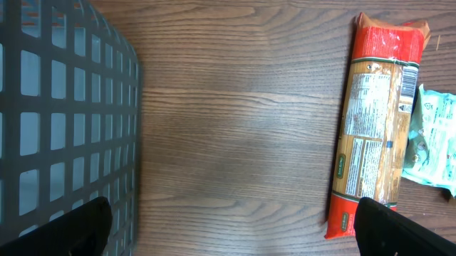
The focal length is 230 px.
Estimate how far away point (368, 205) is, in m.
0.082
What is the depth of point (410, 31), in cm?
28.6
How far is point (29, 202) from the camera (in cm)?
14.2
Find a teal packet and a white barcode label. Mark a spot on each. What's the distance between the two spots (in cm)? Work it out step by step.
Teal packet: at (429, 161), depth ≈ 29.1 cm
White barcode label: at (410, 70), depth ≈ 28.7 cm
Offset across the image ≈ 11.8 cm
Depth offset = 29.1 − 28.7 = 0.4 cm
Total distance = √(offset across the image² + depth offset²) = √(11.8² + 0.4²) = 11.8 cm
